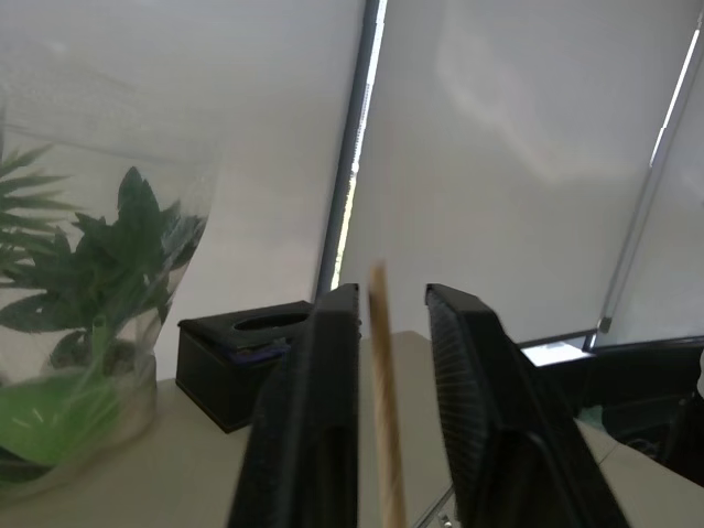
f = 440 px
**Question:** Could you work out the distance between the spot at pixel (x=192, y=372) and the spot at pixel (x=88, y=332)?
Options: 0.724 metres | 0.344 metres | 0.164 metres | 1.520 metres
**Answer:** 0.164 metres

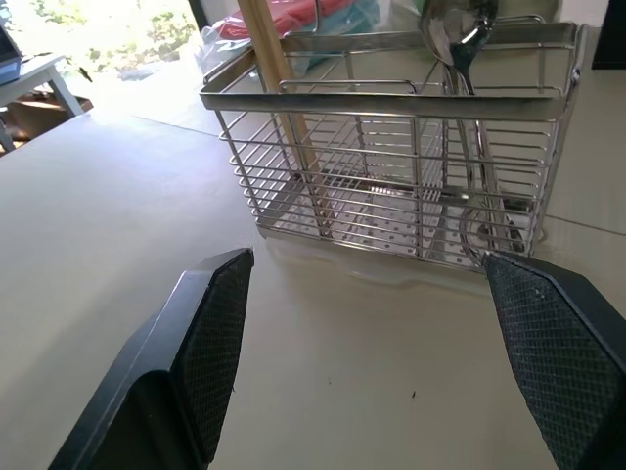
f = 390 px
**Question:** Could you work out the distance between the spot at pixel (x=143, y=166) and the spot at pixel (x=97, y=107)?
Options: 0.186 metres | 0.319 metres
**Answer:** 0.319 metres

